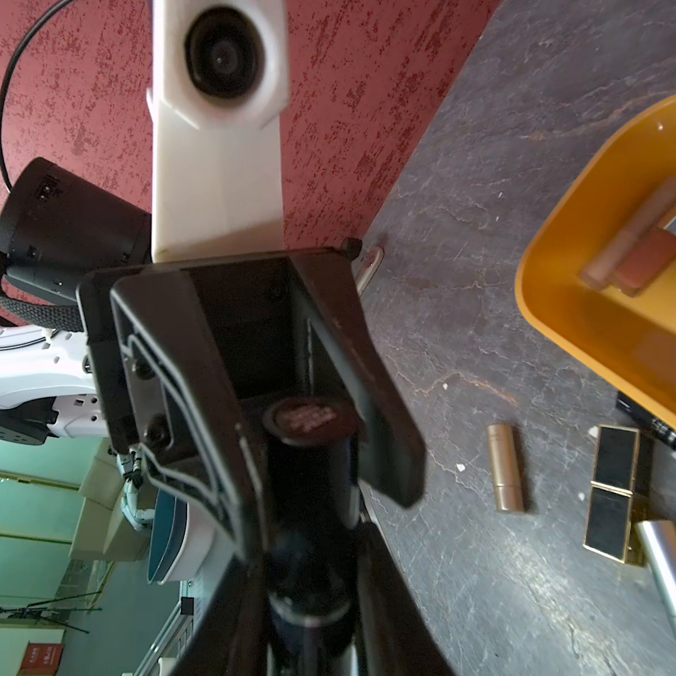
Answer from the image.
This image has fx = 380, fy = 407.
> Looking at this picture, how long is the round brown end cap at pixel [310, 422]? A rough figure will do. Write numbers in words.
two centimetres
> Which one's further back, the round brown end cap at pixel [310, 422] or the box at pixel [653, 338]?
the box
